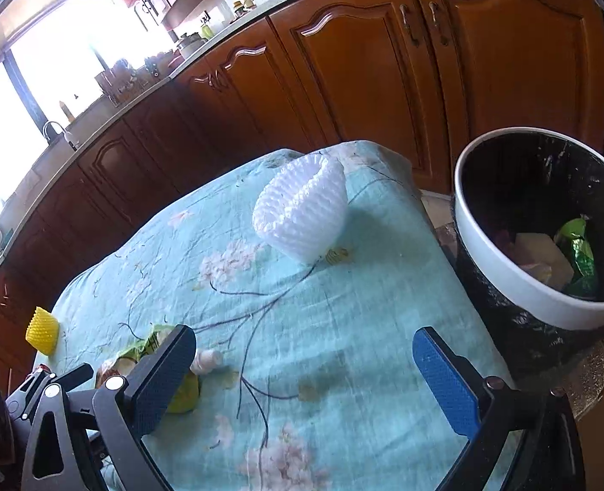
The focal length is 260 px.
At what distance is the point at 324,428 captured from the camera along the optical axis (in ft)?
0.39

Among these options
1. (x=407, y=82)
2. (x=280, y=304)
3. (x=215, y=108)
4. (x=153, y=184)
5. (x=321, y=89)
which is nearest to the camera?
(x=280, y=304)

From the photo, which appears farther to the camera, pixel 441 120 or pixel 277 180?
pixel 441 120

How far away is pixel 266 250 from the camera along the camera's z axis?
0.24 metres

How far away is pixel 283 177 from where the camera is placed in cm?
19.6

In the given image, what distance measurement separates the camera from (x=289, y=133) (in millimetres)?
982

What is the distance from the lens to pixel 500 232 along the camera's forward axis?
225mm

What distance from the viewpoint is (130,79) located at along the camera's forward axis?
1.17 m

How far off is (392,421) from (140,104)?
5.184 feet

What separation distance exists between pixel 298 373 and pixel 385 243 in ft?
0.36

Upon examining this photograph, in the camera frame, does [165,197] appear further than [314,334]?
Yes

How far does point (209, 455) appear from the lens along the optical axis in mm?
127

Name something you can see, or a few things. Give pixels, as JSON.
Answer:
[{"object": "white foam fruit net", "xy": [301, 215]}, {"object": "white-rimmed bin", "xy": [543, 231]}, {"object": "yellow foam net", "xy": [42, 327]}, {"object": "pouch", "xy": [148, 351]}]

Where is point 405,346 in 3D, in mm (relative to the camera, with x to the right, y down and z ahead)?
(59, 57, 132)

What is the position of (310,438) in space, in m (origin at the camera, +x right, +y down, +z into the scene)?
(0.005, 0.108, 0.118)

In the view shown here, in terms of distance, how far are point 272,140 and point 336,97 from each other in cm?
44.8

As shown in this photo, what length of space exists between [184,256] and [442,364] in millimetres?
289

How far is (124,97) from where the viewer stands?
120.3 cm
